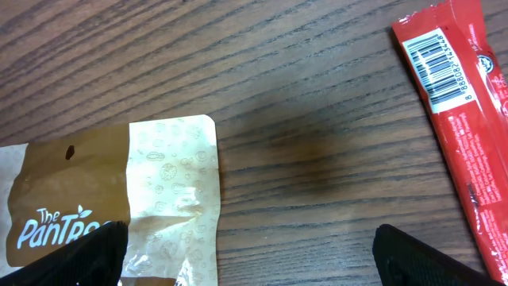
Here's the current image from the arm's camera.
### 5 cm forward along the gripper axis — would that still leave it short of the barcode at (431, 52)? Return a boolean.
False

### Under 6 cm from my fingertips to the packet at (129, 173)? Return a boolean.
False

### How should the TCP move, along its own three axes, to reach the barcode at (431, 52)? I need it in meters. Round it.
0.07 m right, 0.06 m up, 0.04 m forward.

